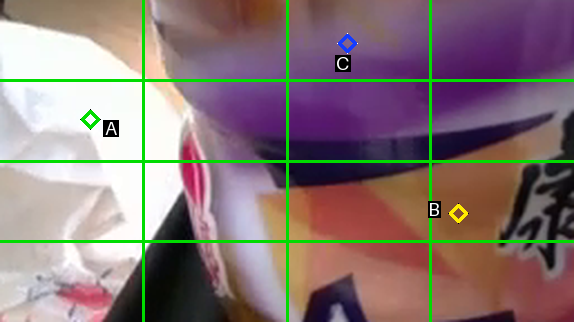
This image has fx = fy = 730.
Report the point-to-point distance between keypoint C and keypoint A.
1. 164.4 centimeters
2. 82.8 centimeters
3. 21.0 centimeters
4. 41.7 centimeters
4. 41.7 centimeters
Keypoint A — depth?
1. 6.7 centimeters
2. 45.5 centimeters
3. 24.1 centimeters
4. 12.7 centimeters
2. 45.5 centimeters
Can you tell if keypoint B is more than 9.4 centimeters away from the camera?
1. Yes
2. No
2. No
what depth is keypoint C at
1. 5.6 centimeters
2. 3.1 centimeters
1. 5.6 centimeters
